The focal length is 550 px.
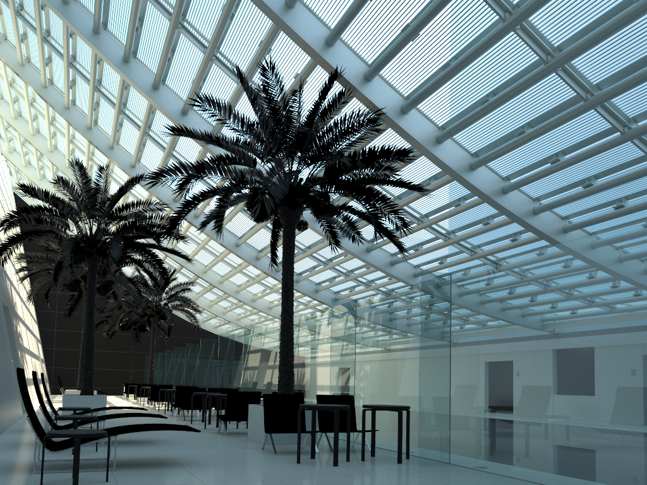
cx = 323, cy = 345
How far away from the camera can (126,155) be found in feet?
67.1

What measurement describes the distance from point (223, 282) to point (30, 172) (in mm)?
12726

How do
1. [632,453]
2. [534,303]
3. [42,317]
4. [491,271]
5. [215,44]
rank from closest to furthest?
1. [632,453]
2. [534,303]
3. [491,271]
4. [215,44]
5. [42,317]

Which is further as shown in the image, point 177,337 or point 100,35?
point 177,337

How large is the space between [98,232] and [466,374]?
11.1 m

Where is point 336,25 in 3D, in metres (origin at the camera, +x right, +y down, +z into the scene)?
(0.23, -5.77, 9.95)

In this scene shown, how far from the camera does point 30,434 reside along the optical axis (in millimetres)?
10243

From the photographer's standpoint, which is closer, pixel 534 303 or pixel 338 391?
pixel 534 303

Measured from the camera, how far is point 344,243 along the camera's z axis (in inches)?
677

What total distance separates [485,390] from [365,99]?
21.9 feet

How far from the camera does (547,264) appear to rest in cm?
617

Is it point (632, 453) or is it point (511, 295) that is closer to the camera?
point (632, 453)

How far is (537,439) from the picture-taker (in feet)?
20.3

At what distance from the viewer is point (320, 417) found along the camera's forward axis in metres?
9.11

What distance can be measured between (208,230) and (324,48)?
1217 cm

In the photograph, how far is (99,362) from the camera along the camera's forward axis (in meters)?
37.1

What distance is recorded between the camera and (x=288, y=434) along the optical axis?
9.63 m

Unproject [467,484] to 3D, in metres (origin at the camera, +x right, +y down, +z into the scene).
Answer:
(1.58, 1.52, 6.02)

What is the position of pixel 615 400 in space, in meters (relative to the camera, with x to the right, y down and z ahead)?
(2.82, 0.54, 5.32)

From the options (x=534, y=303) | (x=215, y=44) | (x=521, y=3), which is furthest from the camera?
(x=215, y=44)

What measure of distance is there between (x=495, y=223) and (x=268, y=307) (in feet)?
55.8

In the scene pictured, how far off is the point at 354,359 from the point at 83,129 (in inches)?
614

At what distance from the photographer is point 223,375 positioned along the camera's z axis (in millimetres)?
17840
